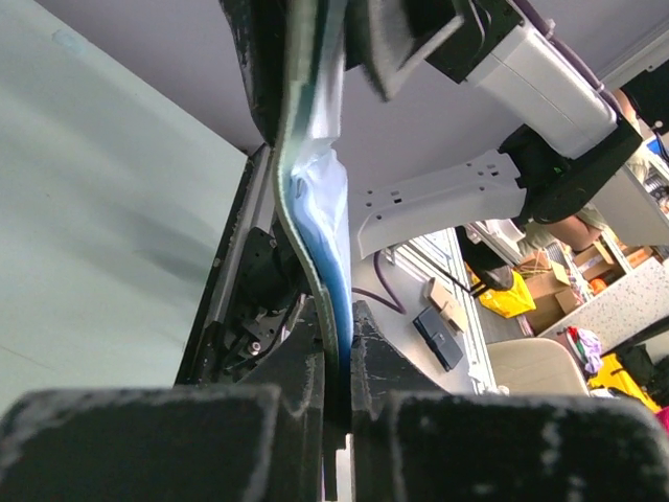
Q: Find the distance between the surface at (15, 53) and the camera. [cm] Leave out the unit.
A: 50.0
Q: What's the depth of the surface at (451, 259) in this frame (cm)? Leave out the unit.
A: 108.1
Q: So how far away from us is the surface at (313, 74) in this picture (cm)? Leave out the unit.
A: 8.6
Q: Is the surface at (467, 119) further back in the scene than the surface at (513, 178)? Yes or no?
A: Yes
Q: Estimate how far from the lens the surface at (121, 369) is. [cm] Leave out the unit.
A: 38.7
Q: Are the camera and the surface at (165, 115) separated by more than 25 centimeters? Yes or no?
A: Yes
